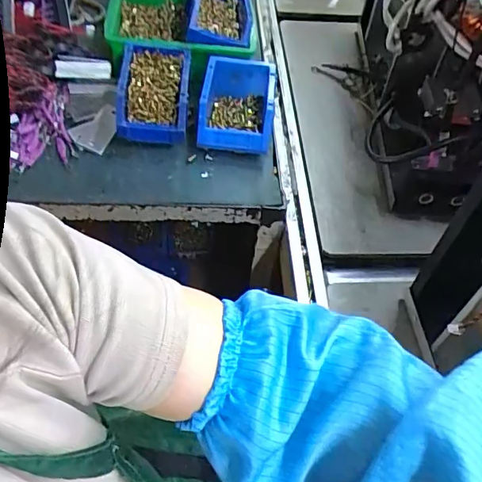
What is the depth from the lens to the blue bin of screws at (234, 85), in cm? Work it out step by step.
Opposite edges: (237, 58), (237, 153)
Physical size across the view ≈ 14.7 cm
Size in the image = 153 - 58 = 95 px
Focal length ≈ 490 px
Distance from the camera = focal length × physical size / size in the image = 490 × 14.7 / 95 = 75.8 cm
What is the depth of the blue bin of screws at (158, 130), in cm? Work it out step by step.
Opposite edges: (153, 47), (153, 144)
Physical size across the view ≈ 15.1 cm
Size in the image = 144 - 47 = 97 px
Distance from the camera = focal length × physical size / size in the image = 490 × 15.1 / 97 = 76.3 cm
